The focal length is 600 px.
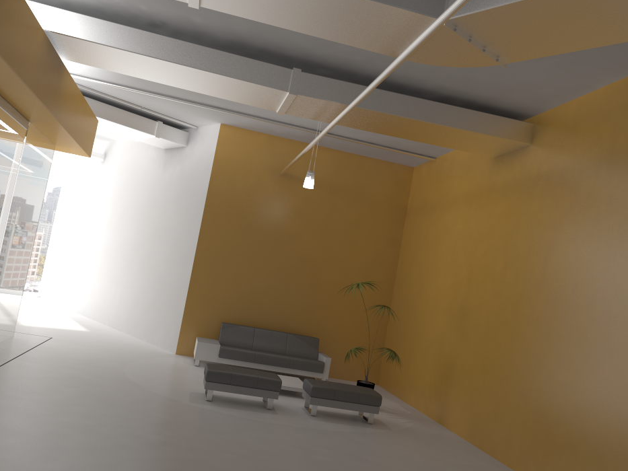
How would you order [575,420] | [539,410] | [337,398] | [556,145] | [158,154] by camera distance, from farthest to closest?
[158,154] → [337,398] → [556,145] → [539,410] → [575,420]

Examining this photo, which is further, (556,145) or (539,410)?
(556,145)

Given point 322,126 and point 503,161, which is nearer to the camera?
point 503,161

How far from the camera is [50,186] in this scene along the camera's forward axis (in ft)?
56.6

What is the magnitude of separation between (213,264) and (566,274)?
262 inches

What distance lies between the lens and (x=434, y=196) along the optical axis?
11007mm

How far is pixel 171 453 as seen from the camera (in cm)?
536

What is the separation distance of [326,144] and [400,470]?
704cm

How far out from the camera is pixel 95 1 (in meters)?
6.90

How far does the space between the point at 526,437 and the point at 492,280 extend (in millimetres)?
2229

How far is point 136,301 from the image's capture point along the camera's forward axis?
12726mm

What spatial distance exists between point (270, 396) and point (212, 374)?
2.71 feet

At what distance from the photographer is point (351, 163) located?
1209 cm

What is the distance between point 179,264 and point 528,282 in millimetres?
6801

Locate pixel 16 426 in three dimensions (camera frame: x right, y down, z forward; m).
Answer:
(-2.67, 1.71, 5.32)

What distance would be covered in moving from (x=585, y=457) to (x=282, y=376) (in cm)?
511

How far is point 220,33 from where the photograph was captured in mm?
7205

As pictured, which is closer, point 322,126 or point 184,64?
point 184,64

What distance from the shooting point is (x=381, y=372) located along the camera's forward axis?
11.9 m

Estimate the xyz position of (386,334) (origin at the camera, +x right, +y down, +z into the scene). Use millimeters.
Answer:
(1463, 1999, 12045)

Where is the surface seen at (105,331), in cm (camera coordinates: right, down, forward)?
(-442, 203, 1259)

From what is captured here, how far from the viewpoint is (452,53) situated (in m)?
5.69

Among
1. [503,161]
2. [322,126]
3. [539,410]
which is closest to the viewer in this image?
[539,410]
